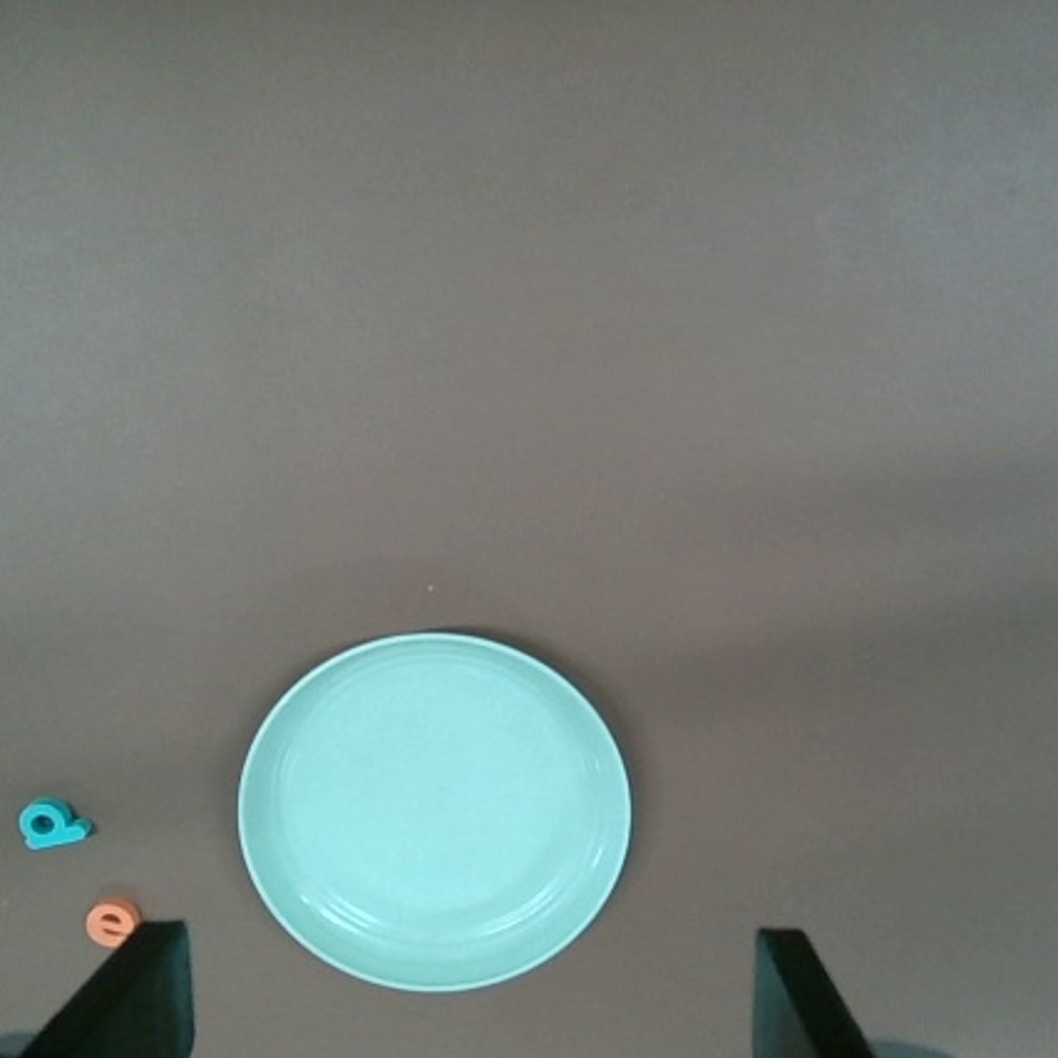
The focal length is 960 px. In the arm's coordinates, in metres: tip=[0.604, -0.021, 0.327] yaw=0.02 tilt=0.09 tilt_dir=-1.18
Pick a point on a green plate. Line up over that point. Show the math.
Green plate: pixel (435, 813)
Going straight down, the gripper lands at: (494, 587)
Error right in the image ~ -0.033 m
Error up in the image ~ -0.121 m
Image right, in the arm's axes = (cos(yaw), sin(yaw)) = (cos(0.02), sin(0.02)) = (1.000, 0.020)
Image up, in the arm's axes = (-sin(yaw), cos(yaw)) = (-0.020, 1.000)
Move = error right * image right + error up * image up = -0.033 * (1.000, 0.020) + (-0.121) * (-0.020, 1.000) = (-0.031, -0.122) m
Goal = tip + move = (0.604, -0.021) + (-0.031, -0.122) = (0.573, -0.143) m
Distance to move = sqrt((-0.031)**2 + (-0.122)**2) = 0.126 m
Already lined up (within 0.02 m)? 0.126 >= 0.02, so no
